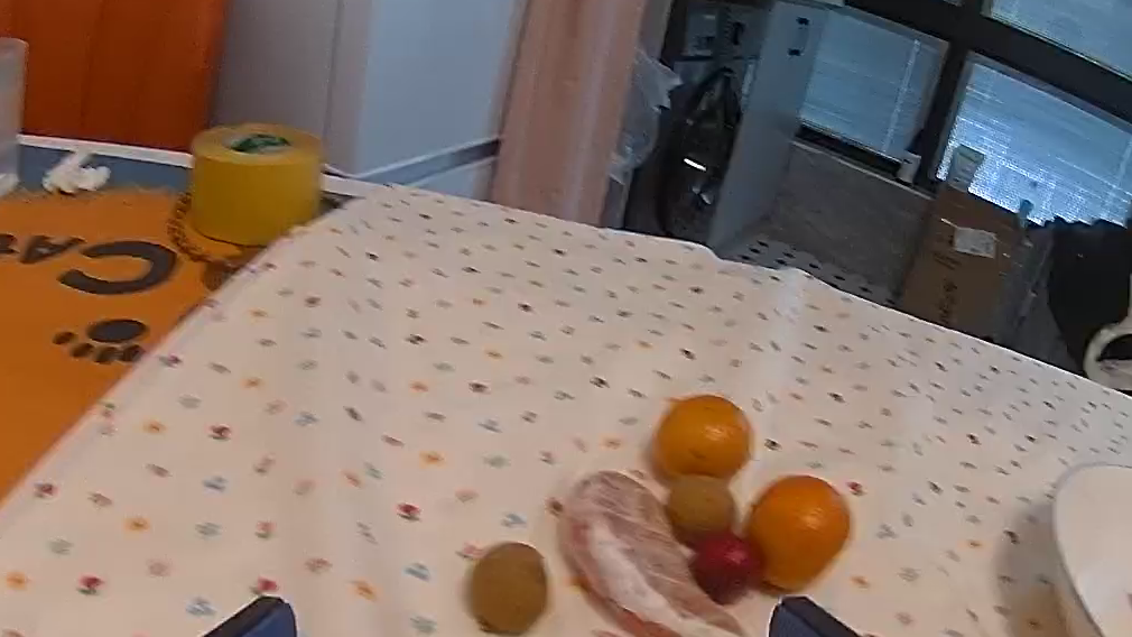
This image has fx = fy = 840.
1. Which edge of the photo, left or right, is the yellow tape roll farther from?
right
2. To fix the centring error on the yellow tape roll, should the camera be rotated left or right?
left
3. Reading the picture downward from its upper edge, which comes last, the separate brown fruit near (x=510, y=590) or the yellow tape roll?
the separate brown fruit
4. Which is nearer to bumping into the bottom border of the picture: the yellow tape roll or the separate brown fruit near (x=510, y=590)?
the separate brown fruit
5. If depth is the z coordinate along the optical axis, pointing away from the lens, is the depth of the separate brown fruit near (x=510, y=590) lower than that of the yellow tape roll?
yes
6. If a point cloud filter discards everything nearer than a cutoff distance, which of the small red fruit near (x=727, y=564) or the yellow tape roll could survive while the other is cut?
the yellow tape roll
